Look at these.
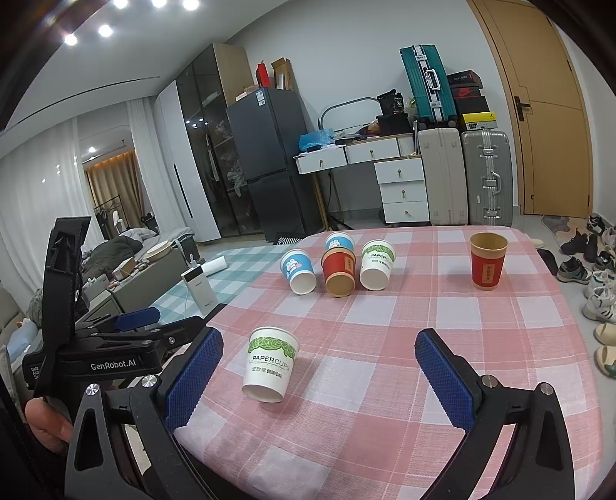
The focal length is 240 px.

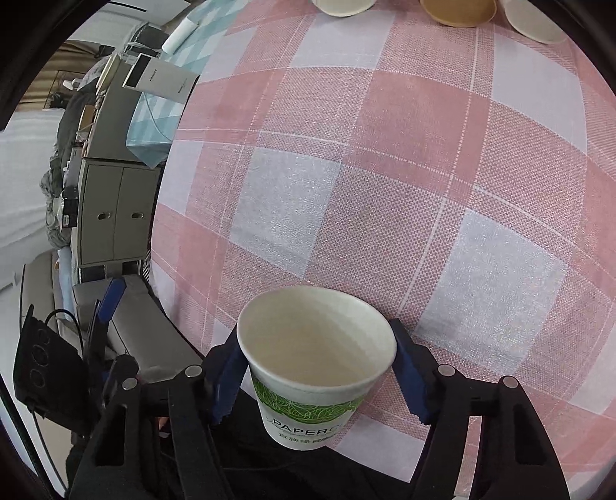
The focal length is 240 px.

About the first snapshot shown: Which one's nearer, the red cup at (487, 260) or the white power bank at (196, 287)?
red cup
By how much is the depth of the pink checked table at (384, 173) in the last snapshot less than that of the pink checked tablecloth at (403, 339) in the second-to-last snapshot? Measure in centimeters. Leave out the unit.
19.6
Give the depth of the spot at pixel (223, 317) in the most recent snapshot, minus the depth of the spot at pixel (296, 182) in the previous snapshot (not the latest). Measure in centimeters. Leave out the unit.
-181.3
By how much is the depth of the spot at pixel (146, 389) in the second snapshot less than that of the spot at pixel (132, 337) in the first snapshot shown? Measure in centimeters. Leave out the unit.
5.6
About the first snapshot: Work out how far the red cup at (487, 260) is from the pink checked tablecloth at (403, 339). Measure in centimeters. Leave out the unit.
19.2
